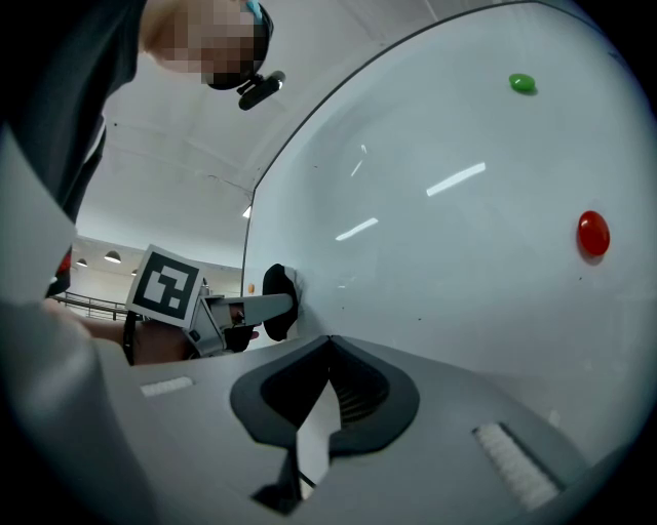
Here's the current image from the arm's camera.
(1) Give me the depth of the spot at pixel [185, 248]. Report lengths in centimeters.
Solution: Approx. 267.5 centimeters.
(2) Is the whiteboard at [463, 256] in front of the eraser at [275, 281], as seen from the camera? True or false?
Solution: True.
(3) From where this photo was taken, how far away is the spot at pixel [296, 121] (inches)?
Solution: Approx. 66.4 inches.
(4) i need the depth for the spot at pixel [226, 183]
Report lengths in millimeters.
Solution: Approx. 2440 millimeters.
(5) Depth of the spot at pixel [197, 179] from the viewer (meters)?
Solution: Approx. 2.209 meters.
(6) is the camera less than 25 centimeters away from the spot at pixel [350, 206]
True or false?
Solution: True.
